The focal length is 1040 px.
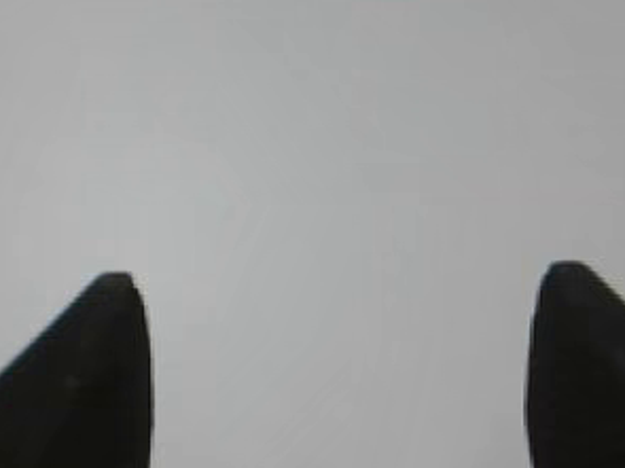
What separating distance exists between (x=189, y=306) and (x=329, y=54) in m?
0.109

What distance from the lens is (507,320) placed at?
1.132 ft

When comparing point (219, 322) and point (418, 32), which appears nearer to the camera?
point (219, 322)

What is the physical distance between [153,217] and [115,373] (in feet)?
0.845

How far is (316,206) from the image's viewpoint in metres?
0.361

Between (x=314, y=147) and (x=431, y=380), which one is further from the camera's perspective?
(x=314, y=147)

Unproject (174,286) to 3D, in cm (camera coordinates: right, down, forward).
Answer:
(-4.5, 1.7, 35.0)

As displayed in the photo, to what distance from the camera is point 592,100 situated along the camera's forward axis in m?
0.378

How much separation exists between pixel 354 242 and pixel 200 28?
10.5 cm

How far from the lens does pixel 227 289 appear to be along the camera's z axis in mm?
350

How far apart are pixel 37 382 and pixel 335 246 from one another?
0.863 ft

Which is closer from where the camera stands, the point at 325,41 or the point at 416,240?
the point at 416,240

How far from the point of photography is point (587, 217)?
1.179 ft

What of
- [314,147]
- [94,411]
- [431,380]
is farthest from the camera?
[314,147]

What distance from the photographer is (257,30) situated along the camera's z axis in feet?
1.279

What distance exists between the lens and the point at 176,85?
0.380 metres

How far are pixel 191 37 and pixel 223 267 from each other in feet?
0.309

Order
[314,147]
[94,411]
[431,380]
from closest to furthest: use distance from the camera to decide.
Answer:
[94,411]
[431,380]
[314,147]

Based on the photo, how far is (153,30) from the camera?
1.279ft

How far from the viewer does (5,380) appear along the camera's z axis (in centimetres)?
9.5

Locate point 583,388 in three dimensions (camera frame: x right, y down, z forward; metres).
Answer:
(0.026, 0.015, 0.100)

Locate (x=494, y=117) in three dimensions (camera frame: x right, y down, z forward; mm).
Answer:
(67, -42, 375)

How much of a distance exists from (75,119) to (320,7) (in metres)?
0.101
